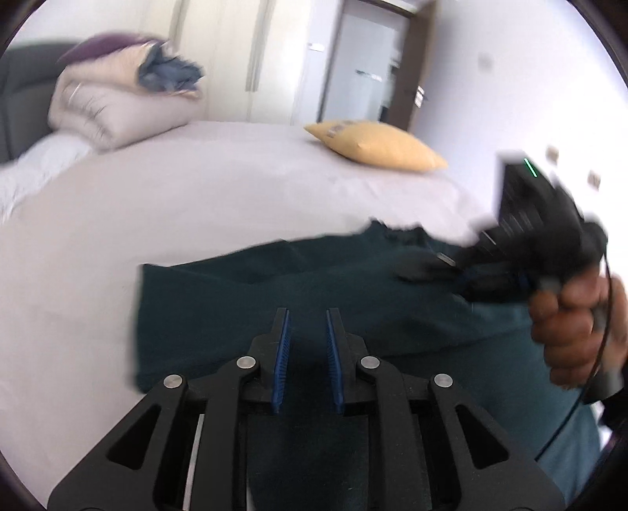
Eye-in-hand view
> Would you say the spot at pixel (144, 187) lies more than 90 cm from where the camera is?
No.
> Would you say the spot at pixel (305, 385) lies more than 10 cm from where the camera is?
Yes.
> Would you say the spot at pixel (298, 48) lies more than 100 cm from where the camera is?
Yes.
